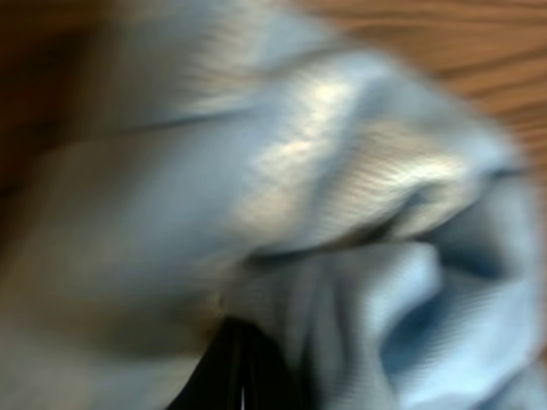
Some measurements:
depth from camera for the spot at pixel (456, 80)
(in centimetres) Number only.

15

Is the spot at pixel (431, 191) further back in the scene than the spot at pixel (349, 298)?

yes

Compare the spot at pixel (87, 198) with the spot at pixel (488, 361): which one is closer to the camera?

spot at pixel (87, 198)

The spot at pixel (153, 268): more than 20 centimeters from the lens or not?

no

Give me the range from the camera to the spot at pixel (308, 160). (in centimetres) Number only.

12

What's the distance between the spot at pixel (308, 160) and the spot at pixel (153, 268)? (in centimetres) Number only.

6

